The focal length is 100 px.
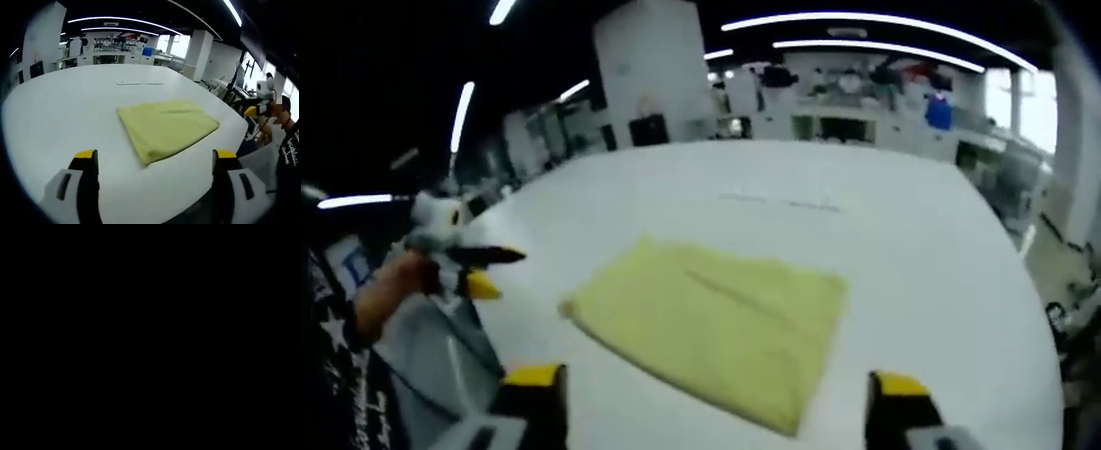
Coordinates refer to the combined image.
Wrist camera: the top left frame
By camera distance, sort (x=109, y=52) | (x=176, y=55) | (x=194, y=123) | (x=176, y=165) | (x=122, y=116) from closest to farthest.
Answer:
(x=176, y=165) < (x=122, y=116) < (x=194, y=123) < (x=109, y=52) < (x=176, y=55)

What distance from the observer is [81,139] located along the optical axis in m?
0.198

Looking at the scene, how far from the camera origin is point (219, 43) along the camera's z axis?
3.335m

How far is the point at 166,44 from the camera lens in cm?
541.1

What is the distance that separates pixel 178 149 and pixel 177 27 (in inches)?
238.49

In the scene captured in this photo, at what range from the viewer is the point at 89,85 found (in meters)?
0.437

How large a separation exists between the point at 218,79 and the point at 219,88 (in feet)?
0.834

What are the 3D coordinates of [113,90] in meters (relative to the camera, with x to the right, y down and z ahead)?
(-0.195, -0.097, 0.438)

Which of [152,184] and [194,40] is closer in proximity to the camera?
[152,184]

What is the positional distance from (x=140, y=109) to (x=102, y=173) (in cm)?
25.2

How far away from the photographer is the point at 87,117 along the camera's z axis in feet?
0.870

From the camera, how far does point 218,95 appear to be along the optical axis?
2296mm

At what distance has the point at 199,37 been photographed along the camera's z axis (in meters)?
3.191

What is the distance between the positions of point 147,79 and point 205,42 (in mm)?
4453

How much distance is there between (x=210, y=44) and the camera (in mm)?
3341

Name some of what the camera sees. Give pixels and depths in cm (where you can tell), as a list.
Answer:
- white table [56, 117]
- folded yellow garment [166, 128]: 30.3 cm

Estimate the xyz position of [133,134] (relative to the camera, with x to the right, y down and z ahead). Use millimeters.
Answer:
(-56, 64, 258)

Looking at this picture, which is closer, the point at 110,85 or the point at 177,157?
the point at 177,157
